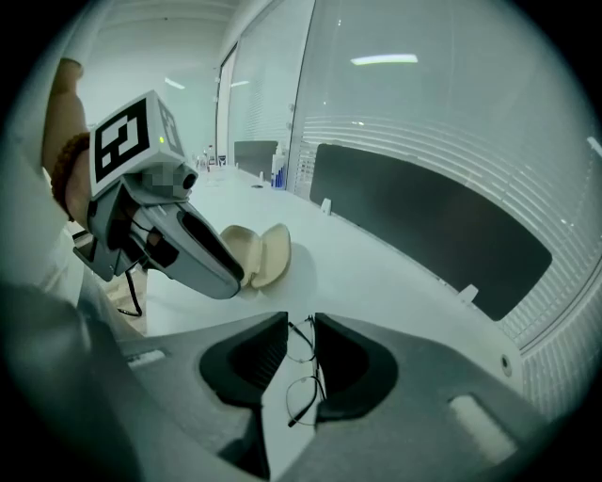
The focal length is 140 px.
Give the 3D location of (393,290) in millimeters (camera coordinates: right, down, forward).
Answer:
(200, 109, 269)

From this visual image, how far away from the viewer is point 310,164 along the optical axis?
0.600 metres

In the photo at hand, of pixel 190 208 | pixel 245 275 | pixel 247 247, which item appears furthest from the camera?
pixel 247 247

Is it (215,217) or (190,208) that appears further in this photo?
(215,217)

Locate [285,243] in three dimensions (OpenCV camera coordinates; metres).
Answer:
(-0.031, 0.005, 0.271)

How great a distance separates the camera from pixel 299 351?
162mm

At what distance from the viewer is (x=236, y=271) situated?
0.486 ft

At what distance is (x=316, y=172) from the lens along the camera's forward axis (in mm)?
544

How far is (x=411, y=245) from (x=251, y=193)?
2.254ft

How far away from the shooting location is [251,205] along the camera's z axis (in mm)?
538

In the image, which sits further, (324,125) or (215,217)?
(324,125)

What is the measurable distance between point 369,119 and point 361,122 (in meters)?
0.030

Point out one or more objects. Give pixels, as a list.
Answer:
- thin black-framed glasses [304,381]

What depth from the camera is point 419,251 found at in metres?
0.336

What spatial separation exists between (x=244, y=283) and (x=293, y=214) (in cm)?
34.5

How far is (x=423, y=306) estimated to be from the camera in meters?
0.235

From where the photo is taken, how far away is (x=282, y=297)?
0.751ft

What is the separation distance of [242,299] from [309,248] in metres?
0.203
